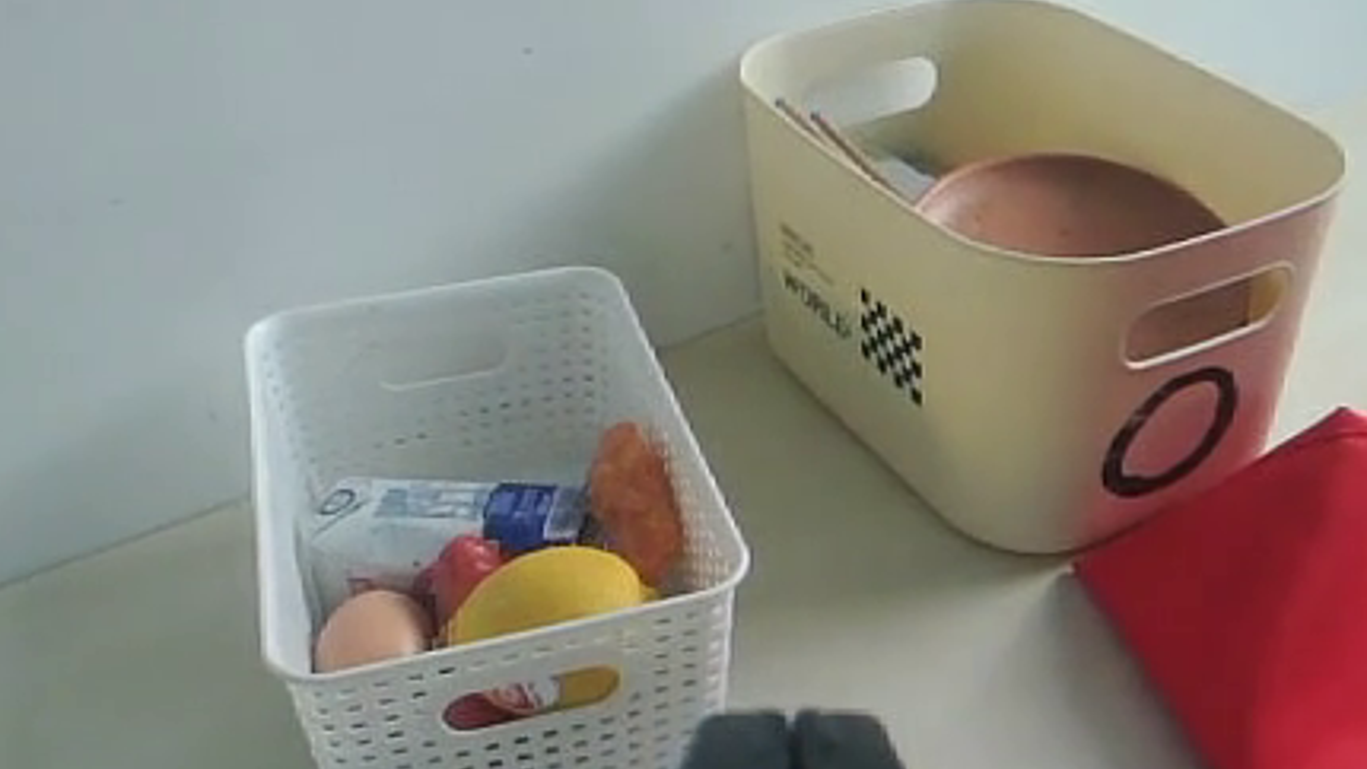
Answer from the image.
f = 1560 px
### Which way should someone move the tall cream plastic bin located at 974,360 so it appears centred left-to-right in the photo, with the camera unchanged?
left

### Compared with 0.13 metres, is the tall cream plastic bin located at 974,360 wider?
yes

